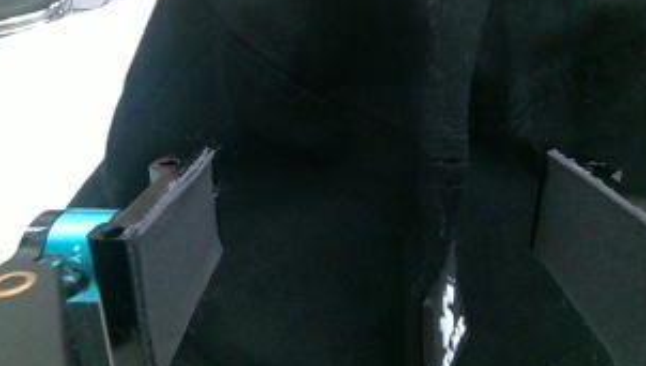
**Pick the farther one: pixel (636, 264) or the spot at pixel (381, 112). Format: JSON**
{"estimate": "spot at pixel (381, 112)"}

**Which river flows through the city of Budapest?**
The Danube

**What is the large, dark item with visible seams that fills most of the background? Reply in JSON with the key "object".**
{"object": "black fabric item"}

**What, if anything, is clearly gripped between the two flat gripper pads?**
Nothing clearly gripped

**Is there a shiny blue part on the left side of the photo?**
Yes, there is

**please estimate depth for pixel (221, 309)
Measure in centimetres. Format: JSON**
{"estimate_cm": 12.8}

